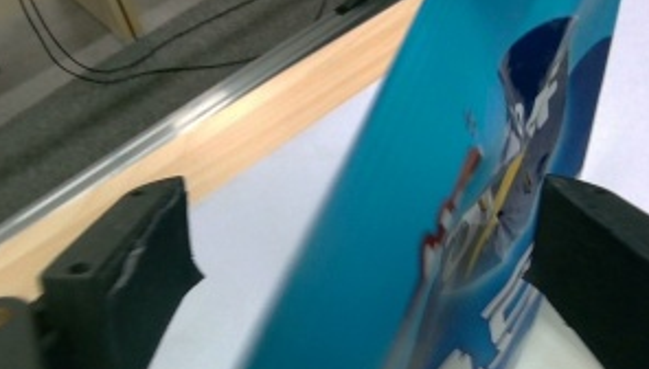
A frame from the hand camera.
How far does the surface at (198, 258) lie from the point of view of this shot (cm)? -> 32.0 cm
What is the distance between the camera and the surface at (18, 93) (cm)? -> 133.9 cm
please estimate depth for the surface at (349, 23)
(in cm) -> 146.8 cm
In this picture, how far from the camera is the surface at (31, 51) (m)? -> 1.426 m
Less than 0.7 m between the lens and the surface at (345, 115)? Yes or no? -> yes
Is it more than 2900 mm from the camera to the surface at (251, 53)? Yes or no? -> no
